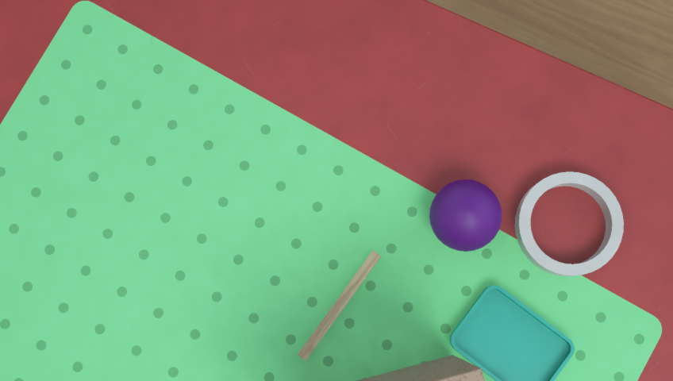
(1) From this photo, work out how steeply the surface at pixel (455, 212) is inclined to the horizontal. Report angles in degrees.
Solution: Around 23 deg
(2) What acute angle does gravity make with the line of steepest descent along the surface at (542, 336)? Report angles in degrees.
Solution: Around 90 deg
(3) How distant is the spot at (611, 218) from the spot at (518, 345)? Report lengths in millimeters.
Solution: Around 147 millimeters
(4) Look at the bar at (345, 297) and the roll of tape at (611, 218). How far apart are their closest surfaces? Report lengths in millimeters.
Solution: Around 131 millimeters
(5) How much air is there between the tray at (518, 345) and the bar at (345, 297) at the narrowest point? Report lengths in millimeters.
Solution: Around 96 millimeters
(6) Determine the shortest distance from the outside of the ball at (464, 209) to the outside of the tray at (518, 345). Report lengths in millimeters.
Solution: Around 39 millimeters
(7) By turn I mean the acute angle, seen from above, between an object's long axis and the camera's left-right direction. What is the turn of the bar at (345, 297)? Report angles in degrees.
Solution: Around 54 deg
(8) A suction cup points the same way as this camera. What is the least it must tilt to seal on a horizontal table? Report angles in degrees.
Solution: Around 7 deg
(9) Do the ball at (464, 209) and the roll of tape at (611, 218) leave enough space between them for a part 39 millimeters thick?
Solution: No
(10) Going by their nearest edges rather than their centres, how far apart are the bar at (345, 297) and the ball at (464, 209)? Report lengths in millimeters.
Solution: Around 57 millimeters
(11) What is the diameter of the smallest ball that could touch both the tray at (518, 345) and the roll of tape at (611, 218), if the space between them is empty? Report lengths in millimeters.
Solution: Around 38 millimeters
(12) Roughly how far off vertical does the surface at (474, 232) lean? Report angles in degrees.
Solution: Around 55 deg
